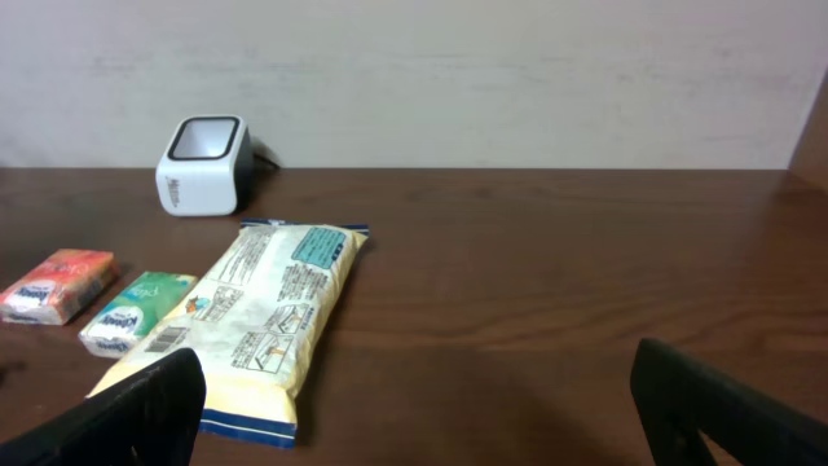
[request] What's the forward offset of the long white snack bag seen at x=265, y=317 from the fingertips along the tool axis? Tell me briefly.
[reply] Roughly 6.6 inches ahead of the tips.
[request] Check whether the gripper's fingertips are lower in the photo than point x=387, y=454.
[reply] No.
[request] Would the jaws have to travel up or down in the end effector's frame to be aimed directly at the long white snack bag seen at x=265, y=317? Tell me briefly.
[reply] Move the gripper down.
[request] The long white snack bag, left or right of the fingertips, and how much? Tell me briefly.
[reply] Approximately 4.0 inches to the left.
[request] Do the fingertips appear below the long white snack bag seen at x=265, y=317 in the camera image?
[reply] Yes.
